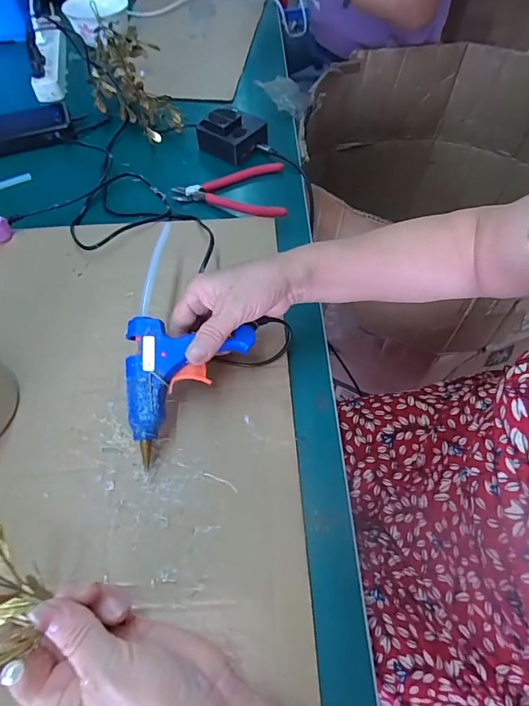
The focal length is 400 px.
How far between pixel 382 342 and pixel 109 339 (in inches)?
18.40

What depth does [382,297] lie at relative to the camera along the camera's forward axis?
39.7cm

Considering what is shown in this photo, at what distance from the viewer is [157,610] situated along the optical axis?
11.26 inches

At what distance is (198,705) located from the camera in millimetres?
207

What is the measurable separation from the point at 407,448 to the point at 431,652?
19.1cm

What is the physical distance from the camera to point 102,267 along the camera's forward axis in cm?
46.3

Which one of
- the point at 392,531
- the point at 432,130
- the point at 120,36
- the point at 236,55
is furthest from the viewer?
the point at 432,130

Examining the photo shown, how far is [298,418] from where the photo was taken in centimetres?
36.4

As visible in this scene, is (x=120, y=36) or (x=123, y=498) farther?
(x=120, y=36)

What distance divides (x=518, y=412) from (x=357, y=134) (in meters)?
0.881

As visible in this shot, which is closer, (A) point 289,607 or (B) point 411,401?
(A) point 289,607

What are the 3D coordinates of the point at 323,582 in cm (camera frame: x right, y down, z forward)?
(4.4, 17.4, 30.6)

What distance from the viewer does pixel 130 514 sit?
32.1 cm

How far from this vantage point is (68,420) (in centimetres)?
36.7

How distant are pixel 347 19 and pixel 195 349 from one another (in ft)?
3.063

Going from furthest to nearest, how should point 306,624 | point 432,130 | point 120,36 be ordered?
point 432,130
point 120,36
point 306,624

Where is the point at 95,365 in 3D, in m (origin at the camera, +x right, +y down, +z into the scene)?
(-0.171, 0.013, 0.406)

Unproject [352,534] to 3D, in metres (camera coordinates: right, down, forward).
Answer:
(0.071, 0.146, 0.324)

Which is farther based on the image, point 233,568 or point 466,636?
point 466,636

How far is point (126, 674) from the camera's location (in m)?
0.203

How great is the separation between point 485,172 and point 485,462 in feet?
2.958

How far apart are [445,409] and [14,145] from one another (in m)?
0.727

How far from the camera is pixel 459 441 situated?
424 mm
